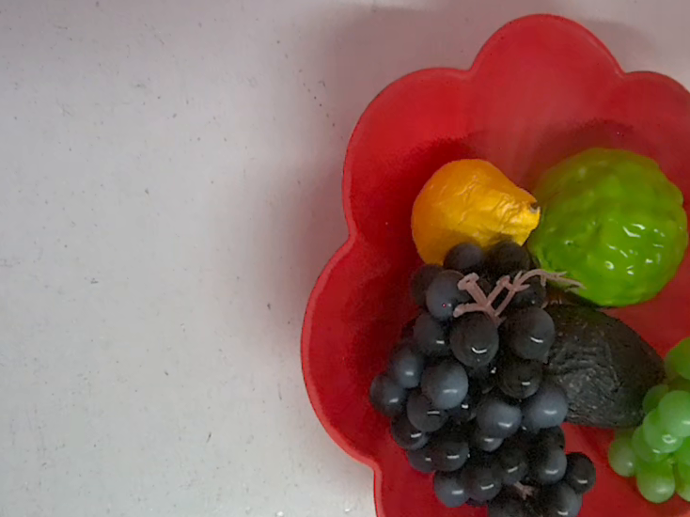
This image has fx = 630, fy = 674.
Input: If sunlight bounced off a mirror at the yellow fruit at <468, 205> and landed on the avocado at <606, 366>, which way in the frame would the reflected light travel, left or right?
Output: Right.
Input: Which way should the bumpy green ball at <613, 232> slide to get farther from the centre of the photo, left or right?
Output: Right.
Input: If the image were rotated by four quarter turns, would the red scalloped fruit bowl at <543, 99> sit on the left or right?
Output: Right.
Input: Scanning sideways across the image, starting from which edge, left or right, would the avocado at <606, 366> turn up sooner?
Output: Right.
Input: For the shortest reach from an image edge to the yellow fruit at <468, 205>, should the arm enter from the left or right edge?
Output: Right.
